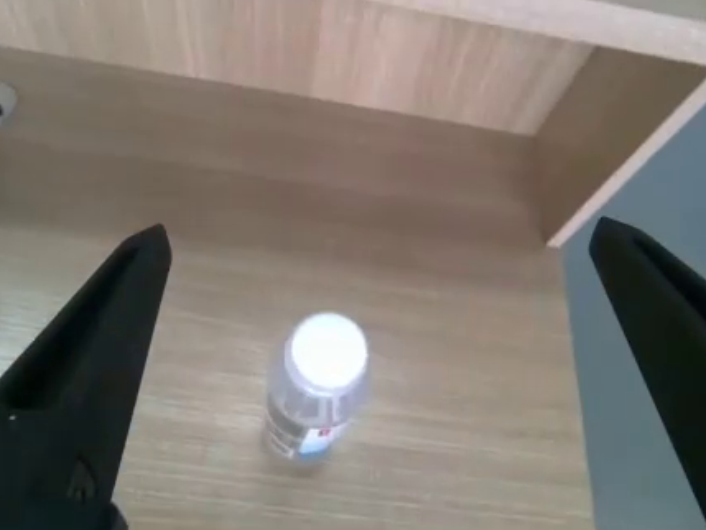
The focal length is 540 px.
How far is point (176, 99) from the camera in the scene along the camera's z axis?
56.5 centimetres

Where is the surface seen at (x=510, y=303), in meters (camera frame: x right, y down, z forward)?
(0.157, 0.038, 0.540)

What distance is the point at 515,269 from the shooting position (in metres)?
0.56

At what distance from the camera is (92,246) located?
18.62 inches

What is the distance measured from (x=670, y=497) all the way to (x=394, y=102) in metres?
1.20

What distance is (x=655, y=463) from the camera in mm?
1273

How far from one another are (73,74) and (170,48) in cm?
10.8

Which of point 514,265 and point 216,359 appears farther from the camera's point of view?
point 514,265

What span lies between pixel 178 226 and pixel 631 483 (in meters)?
1.25

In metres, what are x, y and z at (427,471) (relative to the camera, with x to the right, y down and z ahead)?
(0.061, 0.171, 0.446)

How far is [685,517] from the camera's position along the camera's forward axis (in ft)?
4.11

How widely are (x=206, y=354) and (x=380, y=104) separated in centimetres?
33.8

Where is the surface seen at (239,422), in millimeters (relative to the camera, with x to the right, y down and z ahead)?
(-92, 127, 432)

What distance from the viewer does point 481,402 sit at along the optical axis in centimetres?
48.5

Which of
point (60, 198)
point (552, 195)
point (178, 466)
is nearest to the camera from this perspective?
point (178, 466)

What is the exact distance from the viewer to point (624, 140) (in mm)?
470

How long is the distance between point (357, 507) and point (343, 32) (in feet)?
1.43

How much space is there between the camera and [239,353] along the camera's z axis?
1.503ft

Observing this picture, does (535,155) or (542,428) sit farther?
(535,155)

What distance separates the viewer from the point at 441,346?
50.2cm

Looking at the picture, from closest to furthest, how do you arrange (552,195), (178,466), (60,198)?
(178,466), (60,198), (552,195)

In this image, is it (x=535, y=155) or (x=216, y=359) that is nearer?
(x=216, y=359)

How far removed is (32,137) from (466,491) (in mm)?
516
